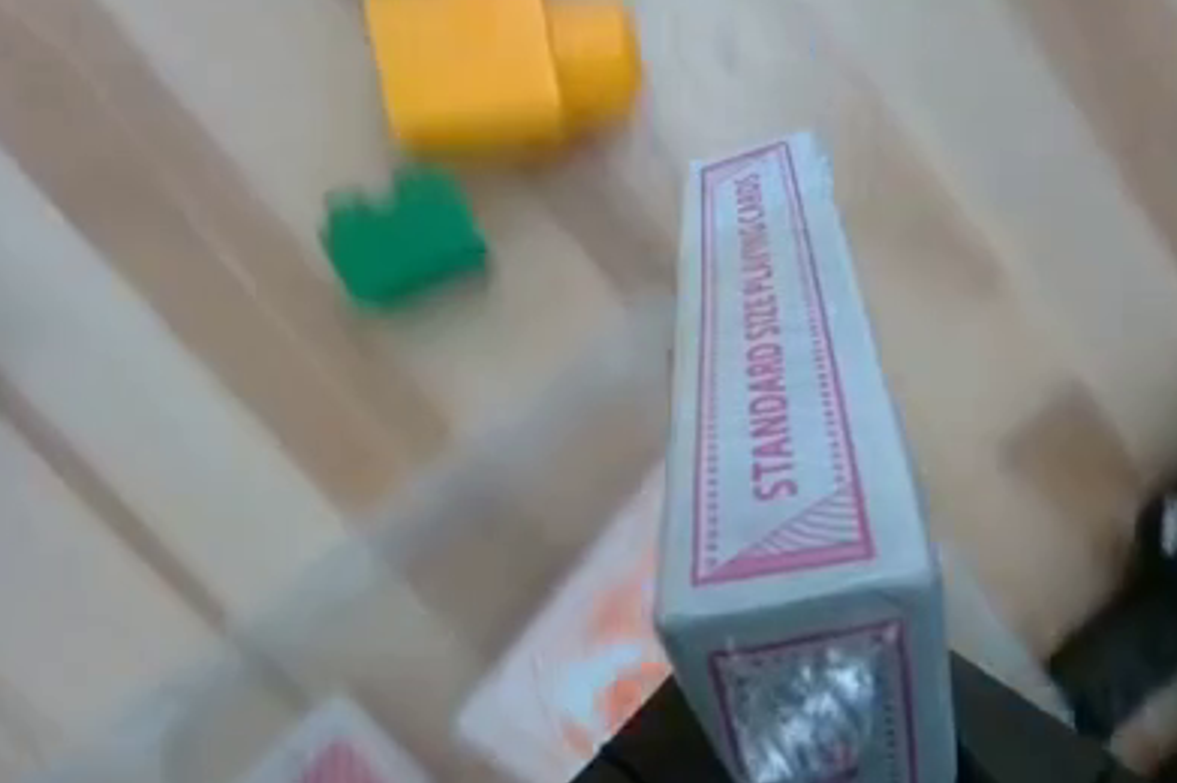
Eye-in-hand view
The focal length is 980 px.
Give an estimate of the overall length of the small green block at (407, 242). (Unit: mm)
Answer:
33 millimeters.
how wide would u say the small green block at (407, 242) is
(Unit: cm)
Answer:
2.3 centimeters.
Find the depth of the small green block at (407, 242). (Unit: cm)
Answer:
21.4 centimeters.
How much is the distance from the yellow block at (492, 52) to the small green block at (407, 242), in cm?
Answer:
4.5 centimeters.
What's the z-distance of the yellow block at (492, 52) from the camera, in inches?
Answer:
8.4 inches.
